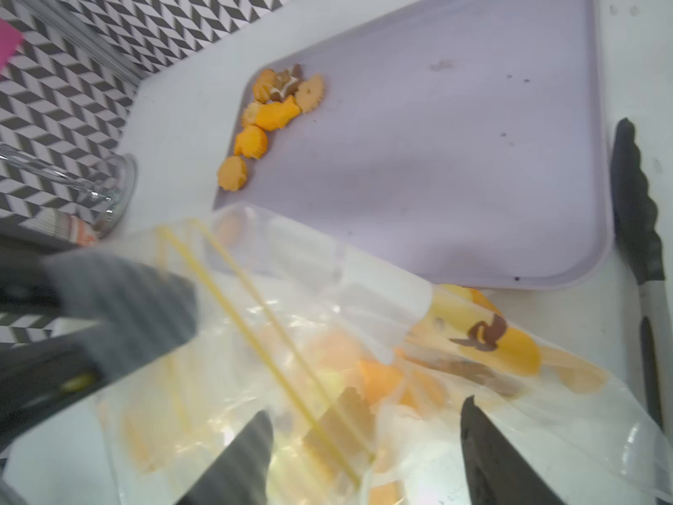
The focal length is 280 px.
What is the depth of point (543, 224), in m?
0.190
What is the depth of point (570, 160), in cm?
19.4
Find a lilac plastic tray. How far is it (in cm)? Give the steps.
Location: (443, 163)
Endpoints: (269, 144), (605, 144)
Apparent size = 605 - 269 = 336 px
True size: about 30.7 cm
Distance = focal length * true size / apparent size = 280 * 30.7 / 336 = 25.6 cm
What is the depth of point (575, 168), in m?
0.191
